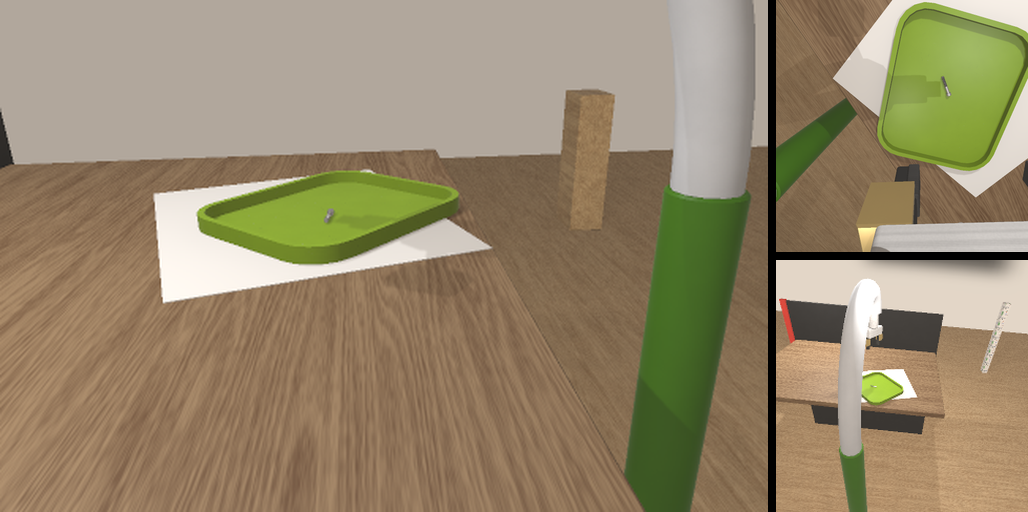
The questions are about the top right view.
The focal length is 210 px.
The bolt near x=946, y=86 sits 23.7 centimeters from the gripper's fingertips.
